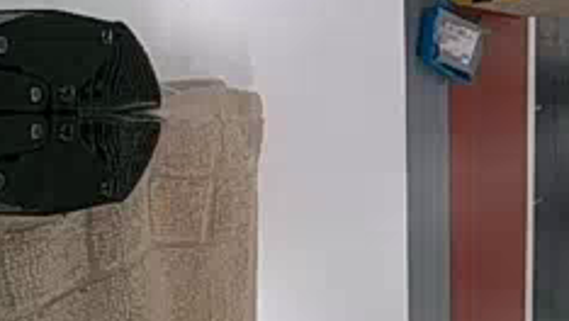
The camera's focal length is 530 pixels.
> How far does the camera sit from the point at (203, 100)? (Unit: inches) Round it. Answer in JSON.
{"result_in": 10}
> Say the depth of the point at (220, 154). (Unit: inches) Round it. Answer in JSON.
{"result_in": 10}
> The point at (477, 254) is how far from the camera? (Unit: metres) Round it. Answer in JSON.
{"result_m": 2.32}
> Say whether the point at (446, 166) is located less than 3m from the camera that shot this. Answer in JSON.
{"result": true}
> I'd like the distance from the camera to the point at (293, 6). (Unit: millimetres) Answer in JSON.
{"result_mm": 302}
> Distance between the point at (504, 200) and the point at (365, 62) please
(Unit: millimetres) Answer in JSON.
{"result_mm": 2383}
